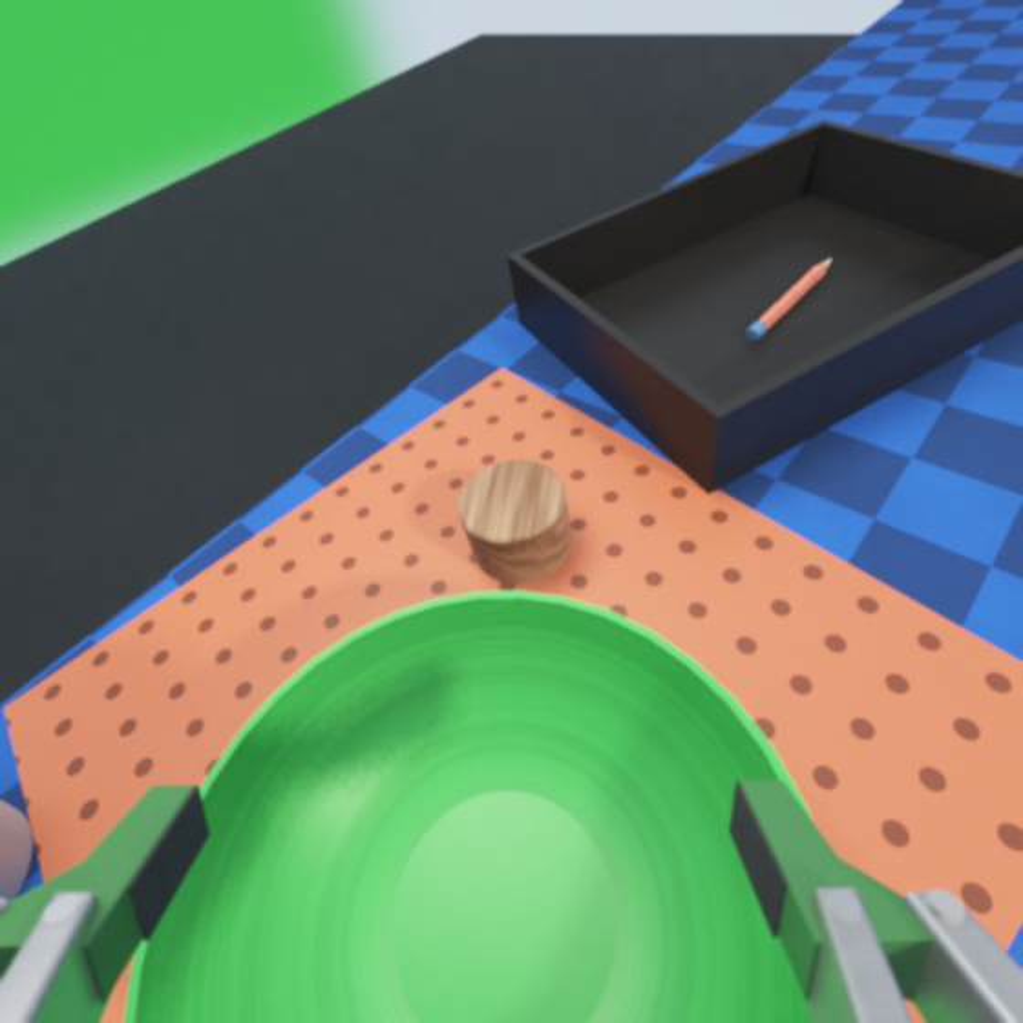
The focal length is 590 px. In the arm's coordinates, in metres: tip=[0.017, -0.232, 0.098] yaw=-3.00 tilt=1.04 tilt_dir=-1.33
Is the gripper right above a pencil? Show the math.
Pencil: pixel (786, 302)
Going straight down, the gripper lands at: (541, 890)
Offset right in the image ~ 0.169 m
Offset up in the image ~ 0.314 m
Image right, in the arm's axes = (cos(yaw), sin(yaw)) = (cos(-3.00), sin(-3.00)) = (-0.990, -0.141)
Image up, in the arm's axes = (-sin(yaw), cos(yaw)) = (0.141, -0.990)
Move = offset right * image right + offset up * image up = 0.169 * (-0.990, -0.141) + 0.314 * (0.141, -0.990) = (-0.123, -0.335) m
New position = tip + move = (0.017, -0.232) + (-0.123, -0.335) = (-0.106, -0.567) m
Distance to move = sqrt((-0.123)**2 + (-0.335)**2) = 0.357 m
Lined up (within 0.02 m)? 0.357 >= 0.02, so no
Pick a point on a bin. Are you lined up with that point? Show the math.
Bin: pixel (746, 260)
Going straight down, the gripper lands at: (541, 890)
Offset right in the image ~ 0.163 m
Offset up in the image ~ 0.388 m
Image right, in the arm's axes = (cos(yaw), sin(yaw)) = (cos(-3.00), sin(-3.00)) = (-0.990, -0.141)
Image up, in the arm's axes = (-sin(yaw), cos(yaw)) = (0.141, -0.990)
Move = offset right * image right + offset up * image up = 0.163 * (-0.990, -0.141) + 0.388 * (0.141, -0.990) = (-0.107, -0.407) m
New position = tip + move = (0.017, -0.232) + (-0.107, -0.407) = (-0.090, -0.639) m
Distance to move = sqrt((-0.107)**2 + (-0.407)**2) = 0.421 m
Lined up (within 0.02 m)? 0.421 >= 0.02, so no
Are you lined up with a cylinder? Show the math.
Cylinder: pixel (516, 521)
Going straight down, the gripper lands at: (541, 890)
Offset right in the image ~ -0.003 m
Offset up in the image ~ 0.138 m
Image right, in the arm's axes = (cos(yaw), sin(yaw)) = (cos(-3.00), sin(-3.00)) = (-0.990, -0.141)
Image up, in the arm's axes = (-sin(yaw), cos(yaw)) = (0.141, -0.990)
Move = offset right * image right + offset up * image up = -0.003 * (-0.990, -0.141) + 0.138 * (0.141, -0.990) = (0.022, -0.136) m
New position = tip + move = (0.017, -0.232) + (0.022, -0.136) = (0.039, -0.368) m
Distance to move = sqrt(0.022**2 + (-0.136)**2) = 0.138 m
Lined up (within 0.02 m)? 0.138 >= 0.02, so no
